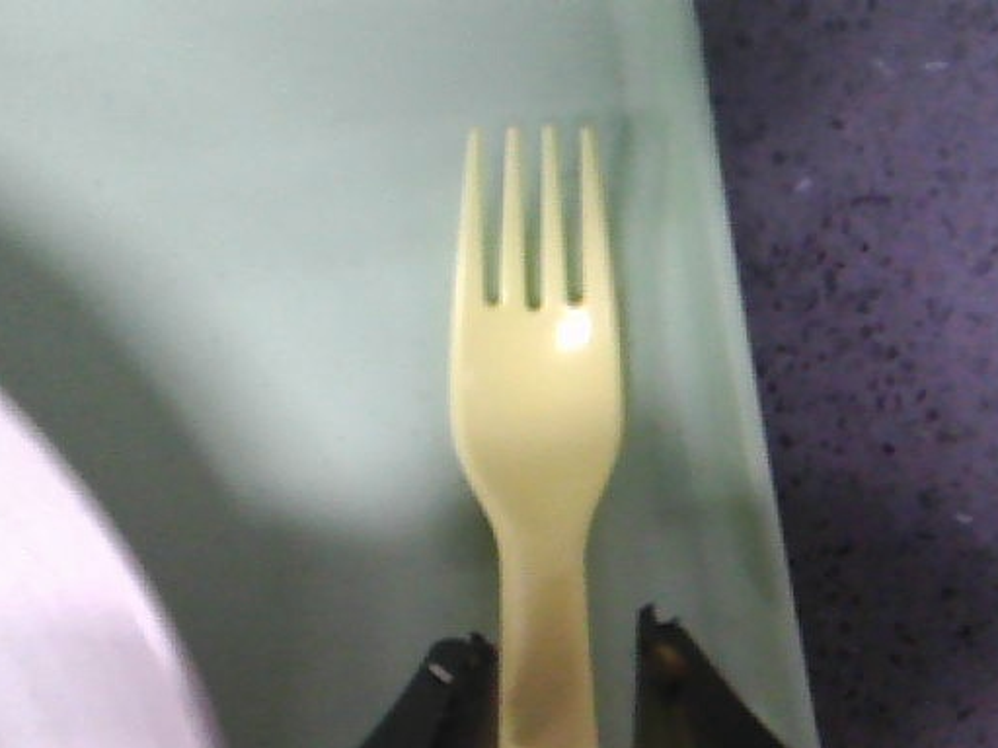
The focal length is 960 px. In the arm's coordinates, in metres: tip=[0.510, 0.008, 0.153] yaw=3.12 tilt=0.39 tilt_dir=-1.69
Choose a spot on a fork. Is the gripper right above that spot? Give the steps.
Fork: at (537, 365)
Where the gripper would land: (562, 672)
Gap right in the image ≈ -0.002 m
Gap up in the image ≈ 0.045 m
Image right, in the arm's axes = (cos(yaw), sin(yaw)) = (cos(3.12), sin(3.12)) = (-1.000, 0.022)
Image up, in the arm's axes = (-sin(yaw), cos(yaw)) = (-0.022, -1.000)
Move = gap right · image right + gap up · image up = -0.002 · (-1.000, 0.022) + 0.045 · (-0.022, -1.000) = (0.001, -0.045) m
New position = tip + move = (0.510, 0.008) + (0.001, -0.045) = (0.511, -0.037) m
Distance to move = √(0.001² + (-0.045)²) = 0.045 m
Lined up (within 0.02 m)? 0.045 ≥ 0.02, so no
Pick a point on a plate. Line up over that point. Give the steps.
Plate: at (197, 199)
Where the gripper would land: (562, 672)
Gap right in the image ≈ -0.052 m
Gap up in the image ≈ 0.070 m
Image right, in the arm's axes = (cos(yaw), sin(yaw)) = (cos(3.12), sin(3.12)) = (-1.000, 0.022)
Image up, in the arm's axes = (-sin(yaw), cos(yaw)) = (-0.022, -1.000)
Move = gap right · image right + gap up · image up = -0.052 · (-1.000, 0.022) + 0.070 · (-0.022, -1.000) = (0.050, -0.071) m
New position = tip + move = (0.510, 0.008) + (0.050, -0.071) = (0.560, -0.063) m
Distance to move = √(0.050² + (-0.071)²) = 0.087 m
Lined up before moving (within 0.02 m)? 0.087 ≥ 0.02, so no
